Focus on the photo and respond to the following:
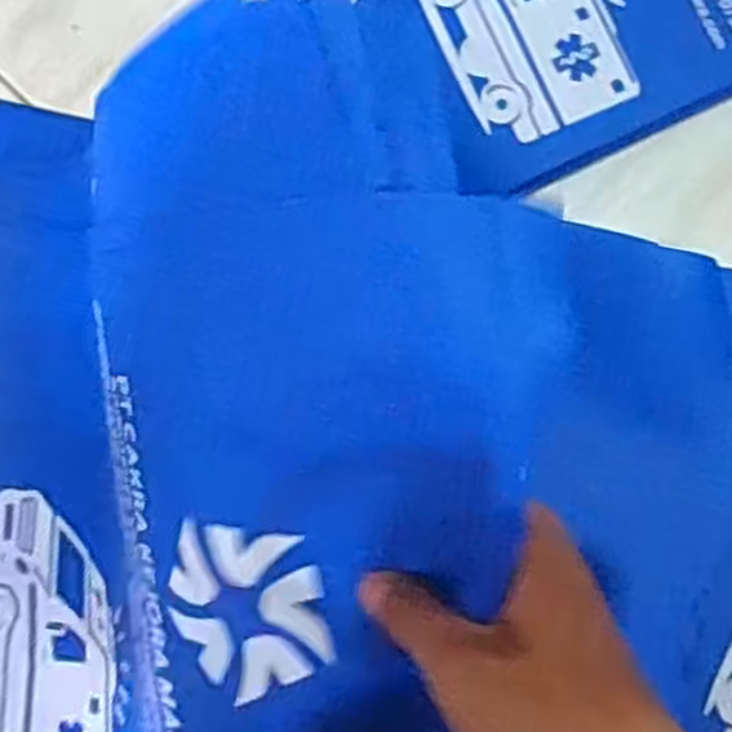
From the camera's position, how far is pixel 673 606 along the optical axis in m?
0.537

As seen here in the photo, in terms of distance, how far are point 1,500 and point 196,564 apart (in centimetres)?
22.2

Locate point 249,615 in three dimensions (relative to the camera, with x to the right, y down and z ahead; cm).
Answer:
(-4.4, 10.0, 40.9)

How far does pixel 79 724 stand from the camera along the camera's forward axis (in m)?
0.565

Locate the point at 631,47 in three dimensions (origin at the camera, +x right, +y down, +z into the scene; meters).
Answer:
(0.160, -0.191, 0.520)

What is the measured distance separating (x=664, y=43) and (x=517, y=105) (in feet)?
0.321

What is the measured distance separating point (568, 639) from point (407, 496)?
9.10 inches

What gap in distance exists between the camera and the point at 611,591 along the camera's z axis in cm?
54.9

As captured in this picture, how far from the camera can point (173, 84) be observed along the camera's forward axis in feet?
1.463

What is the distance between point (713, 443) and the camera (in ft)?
1.761

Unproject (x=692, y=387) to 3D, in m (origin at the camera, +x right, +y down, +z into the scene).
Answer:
(0.198, 0.014, 0.540)

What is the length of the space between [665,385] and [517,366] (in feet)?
0.299

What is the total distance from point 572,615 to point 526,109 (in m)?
0.310

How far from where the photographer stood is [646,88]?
519mm

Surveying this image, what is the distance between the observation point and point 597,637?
1.068 ft

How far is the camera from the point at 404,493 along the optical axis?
0.553 metres

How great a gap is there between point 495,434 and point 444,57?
0.229 m

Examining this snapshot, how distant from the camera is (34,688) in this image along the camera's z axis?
57.8 cm
